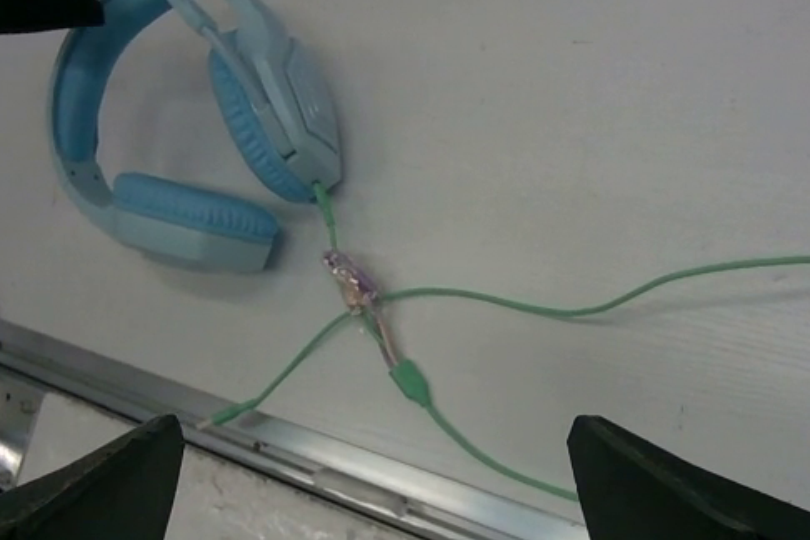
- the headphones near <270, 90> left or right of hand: left
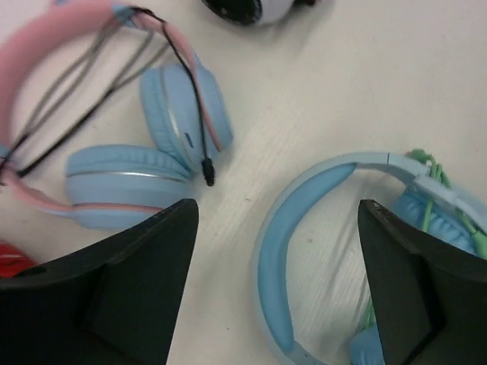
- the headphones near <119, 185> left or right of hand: left
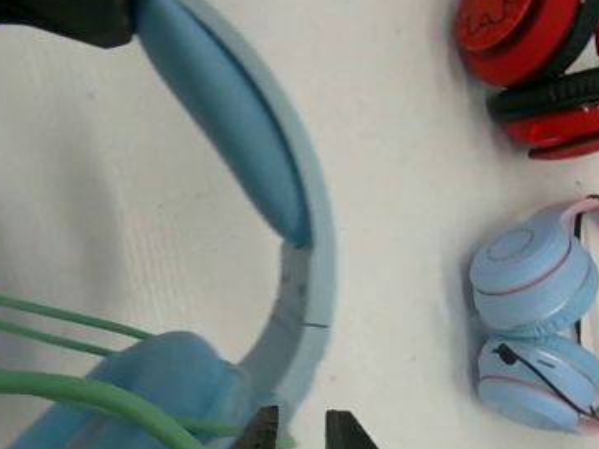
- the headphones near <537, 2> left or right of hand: right
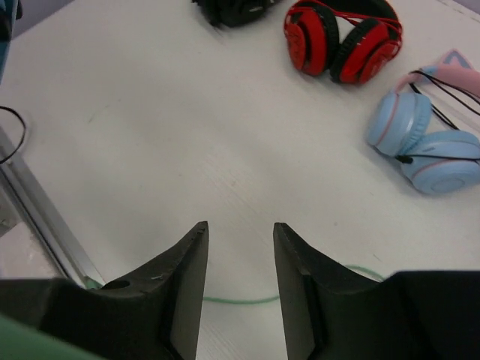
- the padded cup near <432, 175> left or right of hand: right
